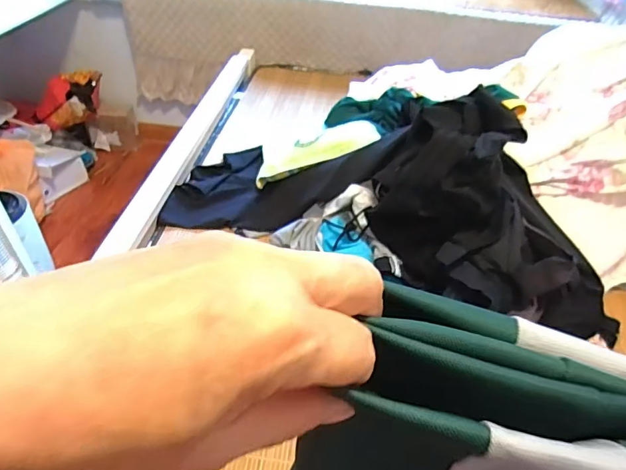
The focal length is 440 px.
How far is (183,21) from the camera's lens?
59.15 inches

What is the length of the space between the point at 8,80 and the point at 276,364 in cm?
183.0

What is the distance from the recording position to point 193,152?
1.090 metres

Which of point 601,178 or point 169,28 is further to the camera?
point 169,28

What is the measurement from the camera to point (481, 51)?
1496 millimetres

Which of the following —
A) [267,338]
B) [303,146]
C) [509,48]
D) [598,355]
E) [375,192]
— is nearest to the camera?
[267,338]

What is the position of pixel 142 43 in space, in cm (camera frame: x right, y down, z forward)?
(-59.7, -67.0, 155.6)

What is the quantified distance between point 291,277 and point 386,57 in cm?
156.5

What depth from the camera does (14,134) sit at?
1457 millimetres

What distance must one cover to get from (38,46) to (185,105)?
0.515 meters

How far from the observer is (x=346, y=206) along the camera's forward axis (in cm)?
84.2

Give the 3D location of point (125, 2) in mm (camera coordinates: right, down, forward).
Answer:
(-627, -774, 1484)

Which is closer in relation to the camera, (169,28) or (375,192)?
(375,192)

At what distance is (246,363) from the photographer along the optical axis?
0.115 meters

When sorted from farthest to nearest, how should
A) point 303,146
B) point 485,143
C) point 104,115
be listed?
point 104,115 > point 303,146 > point 485,143

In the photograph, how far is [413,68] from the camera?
1.183m

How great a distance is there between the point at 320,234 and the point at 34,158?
1.089 meters

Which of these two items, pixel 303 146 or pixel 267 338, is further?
pixel 303 146

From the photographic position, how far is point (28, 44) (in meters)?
1.501

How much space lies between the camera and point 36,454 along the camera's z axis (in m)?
0.105

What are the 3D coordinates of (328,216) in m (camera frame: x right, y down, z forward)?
(0.029, -0.035, 0.852)

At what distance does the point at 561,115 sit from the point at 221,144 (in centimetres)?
79.0

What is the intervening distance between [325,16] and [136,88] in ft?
2.439
